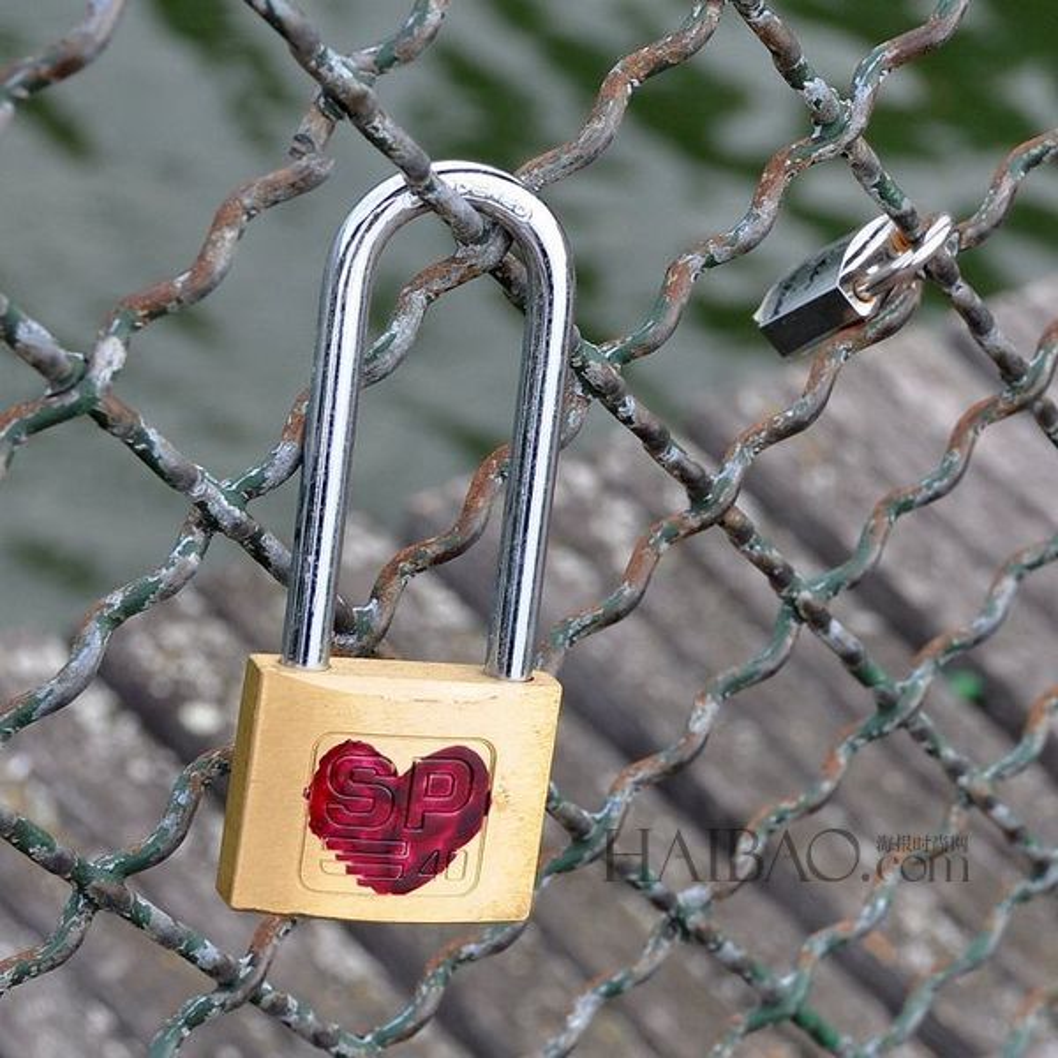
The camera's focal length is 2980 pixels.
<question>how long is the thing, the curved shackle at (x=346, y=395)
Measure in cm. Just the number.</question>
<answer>7</answer>
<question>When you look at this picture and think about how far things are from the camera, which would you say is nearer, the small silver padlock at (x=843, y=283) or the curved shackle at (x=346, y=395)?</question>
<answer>curved shackle</answer>
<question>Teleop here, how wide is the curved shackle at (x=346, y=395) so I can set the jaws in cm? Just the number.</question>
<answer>3</answer>
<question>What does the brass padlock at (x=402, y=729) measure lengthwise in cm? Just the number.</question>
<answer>10</answer>
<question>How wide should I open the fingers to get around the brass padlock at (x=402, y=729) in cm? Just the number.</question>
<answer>4</answer>
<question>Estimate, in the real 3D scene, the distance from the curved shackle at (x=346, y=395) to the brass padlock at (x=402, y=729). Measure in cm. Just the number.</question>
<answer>4</answer>
